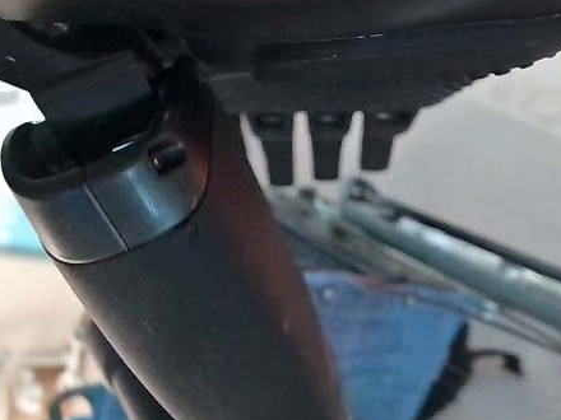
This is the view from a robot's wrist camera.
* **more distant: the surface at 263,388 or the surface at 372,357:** The surface at 372,357.
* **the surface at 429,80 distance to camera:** 0.064 meters.
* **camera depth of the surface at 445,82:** 0.064 meters.
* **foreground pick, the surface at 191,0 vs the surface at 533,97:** The surface at 191,0.
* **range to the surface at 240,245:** 0.063 meters.
